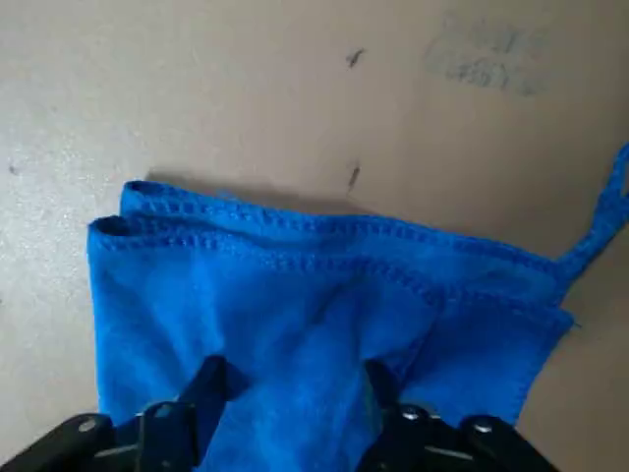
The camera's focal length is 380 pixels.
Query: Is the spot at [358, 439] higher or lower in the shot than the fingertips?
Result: lower
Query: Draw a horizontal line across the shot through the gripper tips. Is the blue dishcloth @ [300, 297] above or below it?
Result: above
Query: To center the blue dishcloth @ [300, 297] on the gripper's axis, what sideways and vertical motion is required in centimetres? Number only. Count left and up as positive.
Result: -0.3, +3.6
